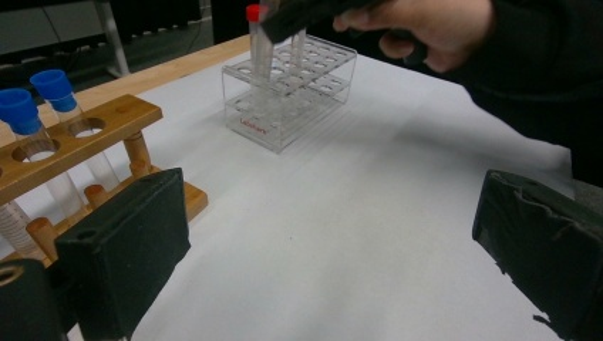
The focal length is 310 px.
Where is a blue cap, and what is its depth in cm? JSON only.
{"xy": [17, 105], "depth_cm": 14.9}
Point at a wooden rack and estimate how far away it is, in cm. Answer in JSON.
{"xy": [120, 117], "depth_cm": 21.0}
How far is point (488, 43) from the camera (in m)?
0.247
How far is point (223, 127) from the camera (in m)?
0.362
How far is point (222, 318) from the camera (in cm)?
19.8
